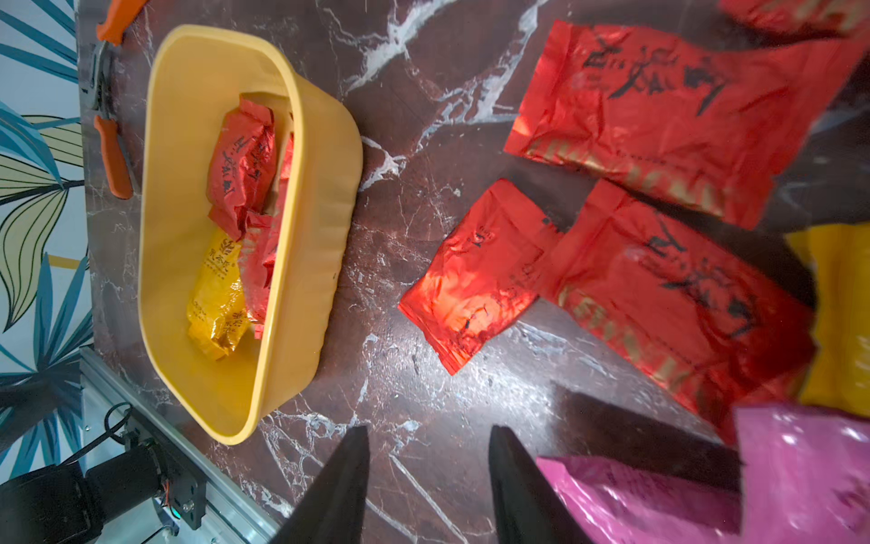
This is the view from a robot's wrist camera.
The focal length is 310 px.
In which direction, left or right, would the red tea bag seen at [243, 159] travel across the frame if it were brought toward the middle?
[A] left [B] right
Answer: [B]
Suppose the red sachet seen at [472, 293] gets packed so it sits right over the yellow sachet seen at [215, 307]. In the photo, does the red sachet seen at [472, 293] move left or right?
[A] right [B] left
Answer: [B]
Suppose wrapping paper unrolled sideways across the frame reached the yellow sachet seen at [215, 307] first and the red sachet seen at [472, 293] second. Which edge, left or right, did it start at?
[A] right [B] left
Answer: [B]
With depth measured from the camera, does `depth(the red sachet seen at [472, 293]) < depth(the yellow sachet seen at [215, 307])` hold?
[A] yes [B] no
Answer: [A]
